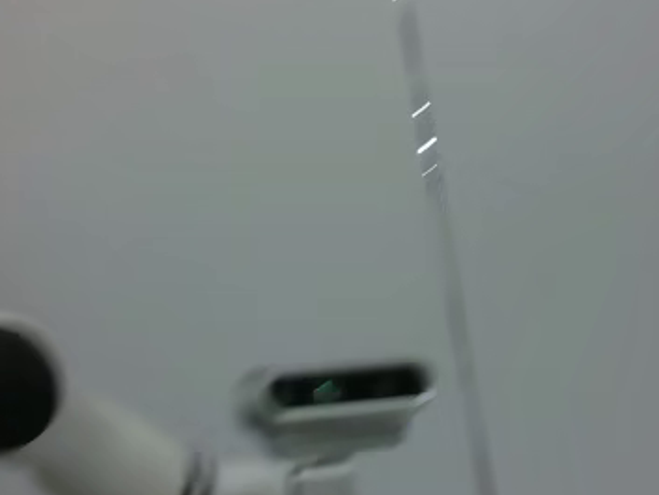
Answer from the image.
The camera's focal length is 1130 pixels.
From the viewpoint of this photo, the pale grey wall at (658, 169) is 0.905 m away.
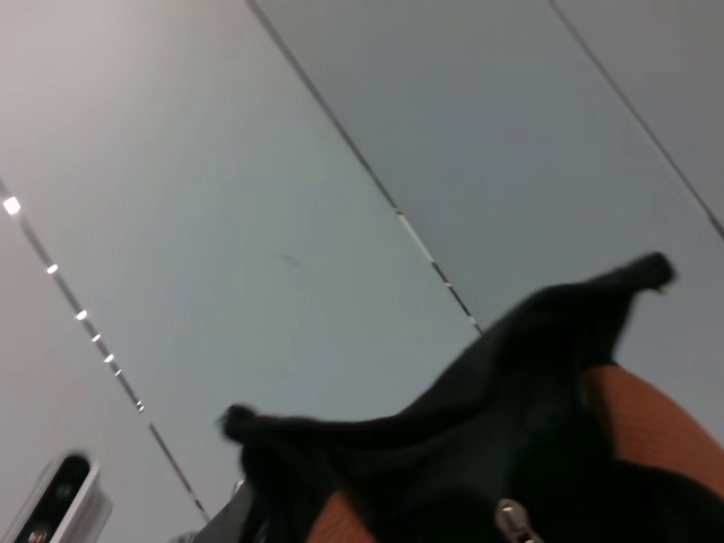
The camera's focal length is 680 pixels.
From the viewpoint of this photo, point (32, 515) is 0.358 m away.
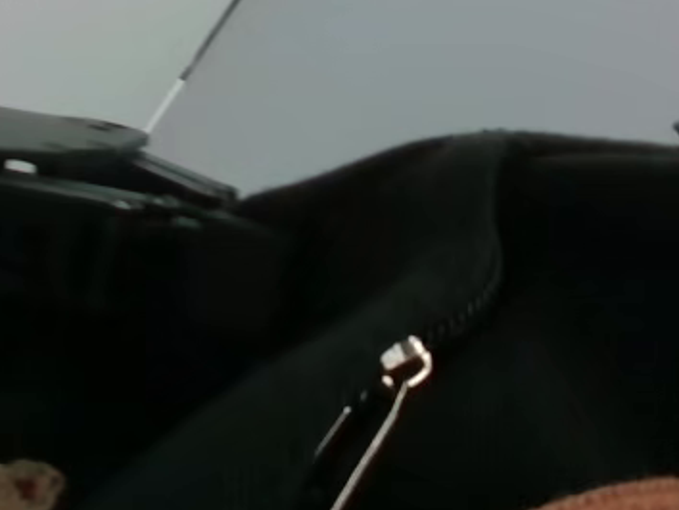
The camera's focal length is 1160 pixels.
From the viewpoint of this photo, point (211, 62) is 0.931 m away.
